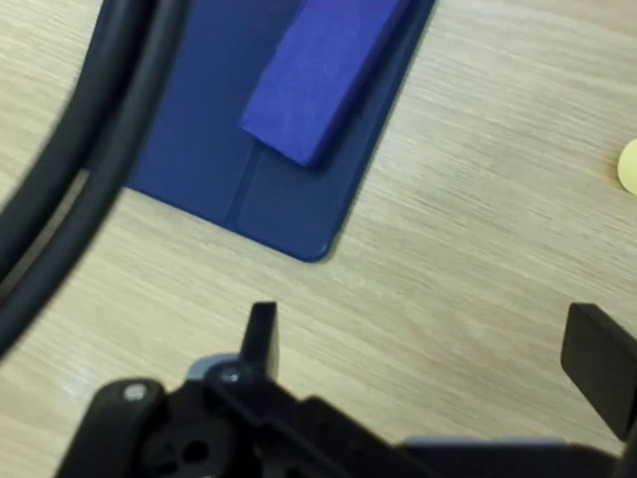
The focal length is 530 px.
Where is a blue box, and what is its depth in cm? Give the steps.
Position in the image: (323, 80)
Opposite edges: (279, 40), (359, 85)
Span in the image = √((359 − 279)² + (85 − 40)²) = 92 px
Physical span ≈ 5.0 cm
Depth = focal length × physical span / span in the image = 530 × 5.0 / 92 = 28.8 cm
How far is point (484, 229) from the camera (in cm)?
33.1
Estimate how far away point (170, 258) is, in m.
0.363
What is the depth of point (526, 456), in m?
0.093
